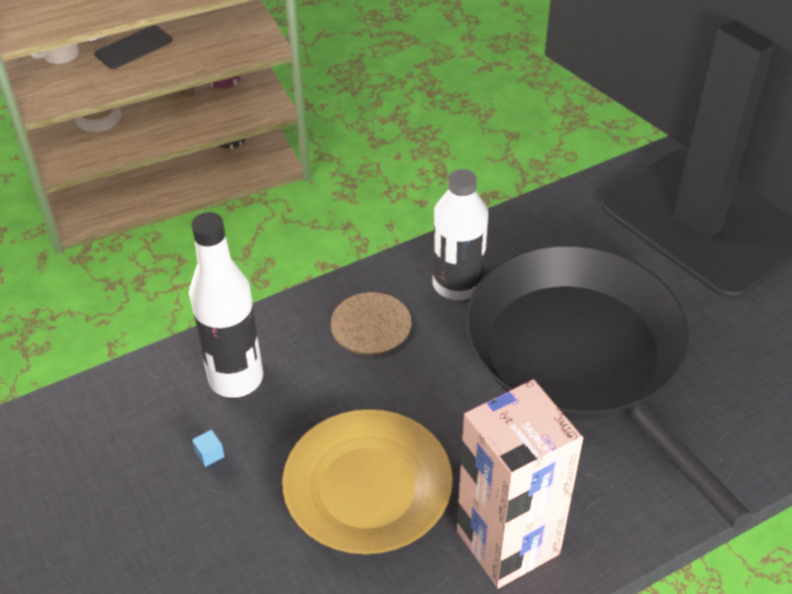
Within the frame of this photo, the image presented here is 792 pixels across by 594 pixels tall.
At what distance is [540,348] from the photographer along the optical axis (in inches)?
48.89

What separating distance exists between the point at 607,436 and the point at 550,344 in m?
0.131

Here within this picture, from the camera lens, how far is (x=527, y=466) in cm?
91.4

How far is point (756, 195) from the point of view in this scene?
1.398 meters

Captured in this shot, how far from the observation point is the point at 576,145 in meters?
2.600

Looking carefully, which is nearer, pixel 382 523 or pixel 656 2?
pixel 382 523

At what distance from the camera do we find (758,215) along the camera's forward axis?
54.09 inches

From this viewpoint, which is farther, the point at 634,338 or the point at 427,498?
the point at 634,338

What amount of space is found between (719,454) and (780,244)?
32.1 cm

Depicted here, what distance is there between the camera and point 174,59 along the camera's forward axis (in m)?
2.271

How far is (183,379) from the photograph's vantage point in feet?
4.010

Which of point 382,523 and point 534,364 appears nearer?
point 382,523

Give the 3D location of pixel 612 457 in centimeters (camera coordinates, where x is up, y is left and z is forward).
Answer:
(-16.5, -22.2, 114.9)

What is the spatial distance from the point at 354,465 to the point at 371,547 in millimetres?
104

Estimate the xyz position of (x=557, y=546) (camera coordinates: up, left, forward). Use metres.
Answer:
(-0.237, -0.153, 1.061)

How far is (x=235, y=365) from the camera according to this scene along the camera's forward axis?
3.830 feet

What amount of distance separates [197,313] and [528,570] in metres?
0.408
